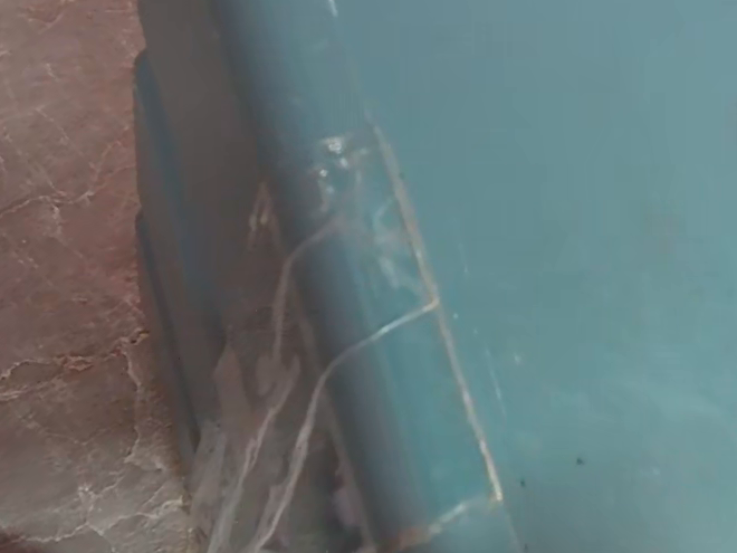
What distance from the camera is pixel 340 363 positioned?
9.1 centimetres

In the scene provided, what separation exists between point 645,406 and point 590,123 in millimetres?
44

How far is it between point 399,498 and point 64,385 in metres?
0.24

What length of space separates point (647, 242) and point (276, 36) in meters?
0.06

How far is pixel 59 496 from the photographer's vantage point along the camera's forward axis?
0.28 meters

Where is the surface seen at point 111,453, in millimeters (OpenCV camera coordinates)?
(-91, 61, 294)

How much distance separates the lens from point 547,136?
0.11m

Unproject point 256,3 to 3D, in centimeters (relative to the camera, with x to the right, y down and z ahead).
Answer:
(-1.4, -3.4, 10.5)

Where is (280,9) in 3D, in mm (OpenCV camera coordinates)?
(-11, -33, 104)

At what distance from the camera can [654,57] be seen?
127mm

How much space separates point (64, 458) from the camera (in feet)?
0.95

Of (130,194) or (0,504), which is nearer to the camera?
(0,504)

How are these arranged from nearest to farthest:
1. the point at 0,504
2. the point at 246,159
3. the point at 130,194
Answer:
the point at 246,159
the point at 0,504
the point at 130,194

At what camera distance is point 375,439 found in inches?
3.45

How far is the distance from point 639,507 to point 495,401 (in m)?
0.02

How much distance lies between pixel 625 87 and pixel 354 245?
59 millimetres

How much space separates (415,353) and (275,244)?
0.97 inches

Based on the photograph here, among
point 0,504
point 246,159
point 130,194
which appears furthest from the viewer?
point 130,194

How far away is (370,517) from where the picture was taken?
3.45 inches

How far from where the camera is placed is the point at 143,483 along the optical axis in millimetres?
293

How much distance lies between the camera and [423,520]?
0.08 metres
